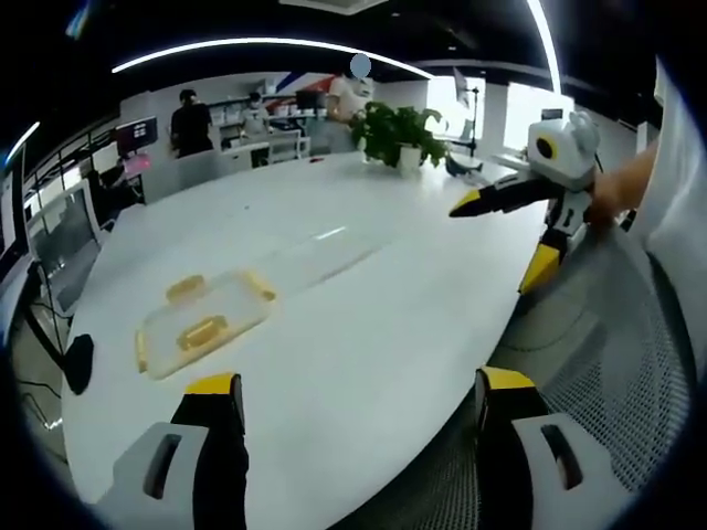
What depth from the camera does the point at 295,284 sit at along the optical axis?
30.2 cm

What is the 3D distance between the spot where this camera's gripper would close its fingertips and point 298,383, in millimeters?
98

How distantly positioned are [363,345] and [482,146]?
5.89 m

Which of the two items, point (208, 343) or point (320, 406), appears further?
point (208, 343)

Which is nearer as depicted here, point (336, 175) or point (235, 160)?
point (336, 175)

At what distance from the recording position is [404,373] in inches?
7.78

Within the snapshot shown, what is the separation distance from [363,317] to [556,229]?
0.738 ft

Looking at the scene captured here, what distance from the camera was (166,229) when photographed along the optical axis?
46.5cm

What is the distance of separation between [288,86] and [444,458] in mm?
6083

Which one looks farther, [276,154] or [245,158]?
[276,154]

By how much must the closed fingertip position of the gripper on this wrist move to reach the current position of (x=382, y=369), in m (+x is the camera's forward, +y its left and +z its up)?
(0.078, -0.024, -0.045)

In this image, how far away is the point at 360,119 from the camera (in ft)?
2.44

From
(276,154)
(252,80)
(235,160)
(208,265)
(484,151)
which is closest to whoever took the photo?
(208,265)

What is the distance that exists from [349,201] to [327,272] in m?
0.30

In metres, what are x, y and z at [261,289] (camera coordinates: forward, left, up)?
(0.278, 0.124, -0.030)

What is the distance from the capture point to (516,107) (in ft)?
11.41

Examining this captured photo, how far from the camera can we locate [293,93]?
422.0cm

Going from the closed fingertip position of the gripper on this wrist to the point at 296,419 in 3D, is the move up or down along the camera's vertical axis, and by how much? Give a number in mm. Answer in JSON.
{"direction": "down", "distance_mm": 75}

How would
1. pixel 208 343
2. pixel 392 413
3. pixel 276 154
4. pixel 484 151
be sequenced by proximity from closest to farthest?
1. pixel 392 413
2. pixel 208 343
3. pixel 276 154
4. pixel 484 151

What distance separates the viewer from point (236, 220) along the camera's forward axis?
48.3cm

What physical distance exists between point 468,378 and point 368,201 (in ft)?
1.56

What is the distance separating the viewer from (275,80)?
12.500 ft

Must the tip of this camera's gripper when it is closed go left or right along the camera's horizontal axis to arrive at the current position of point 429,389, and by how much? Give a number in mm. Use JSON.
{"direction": "right", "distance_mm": 65}

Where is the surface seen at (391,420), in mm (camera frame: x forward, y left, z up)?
(160, -26, -126)

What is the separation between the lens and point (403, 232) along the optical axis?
0.43 meters

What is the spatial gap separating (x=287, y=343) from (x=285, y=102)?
5.78 m

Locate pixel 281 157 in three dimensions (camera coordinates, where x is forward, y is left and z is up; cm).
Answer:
(283.7, 107.1, 148.2)
